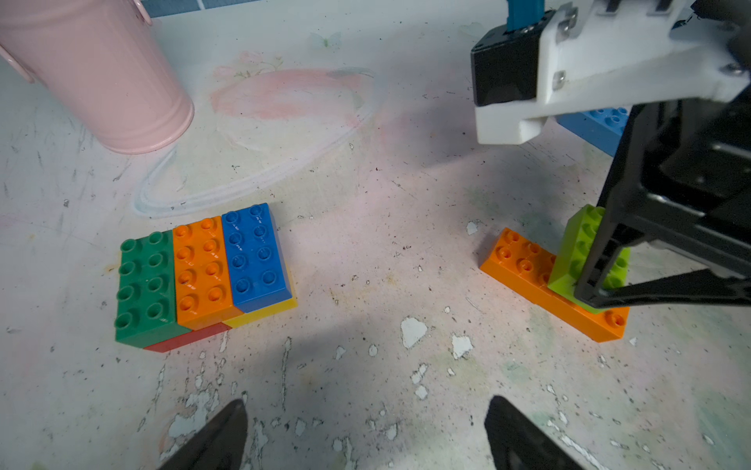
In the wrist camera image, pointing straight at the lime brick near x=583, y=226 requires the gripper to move up.
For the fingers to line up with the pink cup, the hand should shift 196 mm to the left.
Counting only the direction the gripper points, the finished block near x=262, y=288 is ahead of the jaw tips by 73 mm.
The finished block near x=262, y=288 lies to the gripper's left.
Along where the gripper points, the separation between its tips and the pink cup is 162 mm.
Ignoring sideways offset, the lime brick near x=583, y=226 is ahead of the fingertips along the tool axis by 94 mm.
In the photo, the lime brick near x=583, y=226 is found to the right of the gripper.
